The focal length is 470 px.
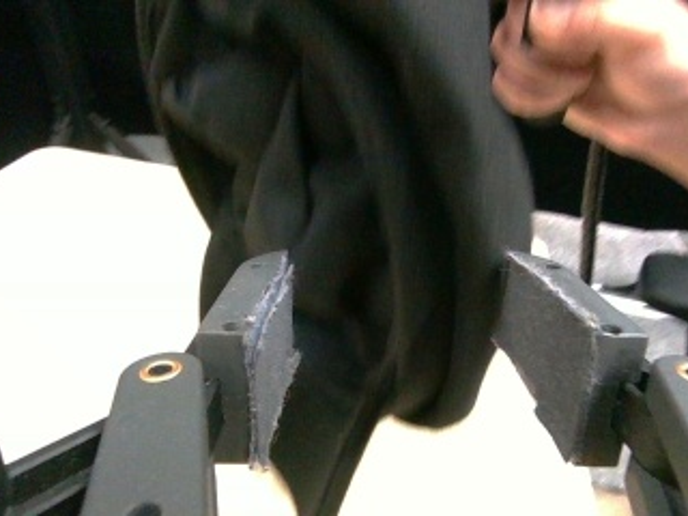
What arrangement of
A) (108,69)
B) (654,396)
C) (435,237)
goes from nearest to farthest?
1. (654,396)
2. (435,237)
3. (108,69)

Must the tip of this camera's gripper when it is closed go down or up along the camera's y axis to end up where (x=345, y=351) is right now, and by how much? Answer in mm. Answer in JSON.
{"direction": "down", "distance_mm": 23}

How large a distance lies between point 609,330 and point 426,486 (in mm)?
257

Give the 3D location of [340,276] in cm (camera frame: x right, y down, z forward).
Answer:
(-0.1, 0.6, 14.2)

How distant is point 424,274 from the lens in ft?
0.413

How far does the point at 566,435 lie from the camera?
7.8 cm

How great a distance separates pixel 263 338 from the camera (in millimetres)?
77

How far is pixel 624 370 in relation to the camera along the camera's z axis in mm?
71

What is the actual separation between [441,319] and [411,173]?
4.0 cm

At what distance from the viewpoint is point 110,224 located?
1.528 feet

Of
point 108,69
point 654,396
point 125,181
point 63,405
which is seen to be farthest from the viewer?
point 108,69

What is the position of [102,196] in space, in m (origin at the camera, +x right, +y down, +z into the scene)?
(-0.256, -0.065, 0.500)

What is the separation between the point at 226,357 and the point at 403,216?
6.5 centimetres

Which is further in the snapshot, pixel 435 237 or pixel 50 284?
pixel 50 284

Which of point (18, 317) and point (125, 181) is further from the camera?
point (125, 181)

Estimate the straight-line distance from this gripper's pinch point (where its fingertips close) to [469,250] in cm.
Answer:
2.0

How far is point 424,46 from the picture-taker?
0.107 metres

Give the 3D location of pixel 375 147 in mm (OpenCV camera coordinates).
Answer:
(8, -28, 118)

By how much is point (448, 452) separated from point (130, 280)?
29.6 cm

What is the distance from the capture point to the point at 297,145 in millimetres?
139

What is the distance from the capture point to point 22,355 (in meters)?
0.342

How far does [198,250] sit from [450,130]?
0.372m

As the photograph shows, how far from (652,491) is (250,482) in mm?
267

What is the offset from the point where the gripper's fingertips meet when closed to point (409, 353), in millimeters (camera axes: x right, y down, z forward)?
(6, 20, 19)

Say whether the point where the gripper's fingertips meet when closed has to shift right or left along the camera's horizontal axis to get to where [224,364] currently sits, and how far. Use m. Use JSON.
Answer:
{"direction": "left", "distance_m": 0.031}

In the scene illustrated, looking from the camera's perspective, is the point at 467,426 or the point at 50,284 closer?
the point at 467,426

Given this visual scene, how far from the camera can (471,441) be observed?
31.7 cm
